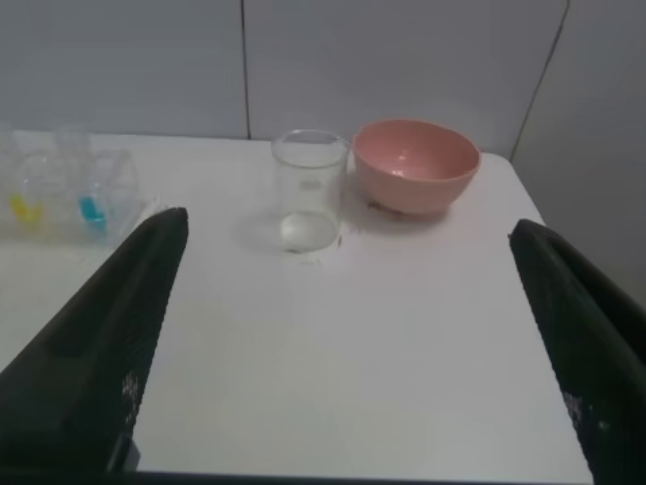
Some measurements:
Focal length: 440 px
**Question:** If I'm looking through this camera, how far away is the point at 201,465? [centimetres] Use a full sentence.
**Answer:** From the lens, the point at 201,465 is about 30.0 centimetres away.

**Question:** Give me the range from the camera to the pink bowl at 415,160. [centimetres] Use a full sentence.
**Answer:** The pink bowl at 415,160 has a depth from the camera of 57.0 centimetres.

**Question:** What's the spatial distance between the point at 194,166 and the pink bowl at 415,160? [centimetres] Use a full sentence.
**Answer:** The distance of the point at 194,166 from the pink bowl at 415,160 is about 29.1 centimetres.

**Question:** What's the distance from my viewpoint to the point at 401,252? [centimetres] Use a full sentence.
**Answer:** The camera is separated from the point at 401,252 by 47.5 centimetres.

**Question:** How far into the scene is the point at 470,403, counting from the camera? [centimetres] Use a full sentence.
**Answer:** Seen from the camera, the point at 470,403 lies at a depth of 34.7 centimetres.

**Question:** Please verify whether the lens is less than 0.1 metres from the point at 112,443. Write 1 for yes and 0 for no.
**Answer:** 1

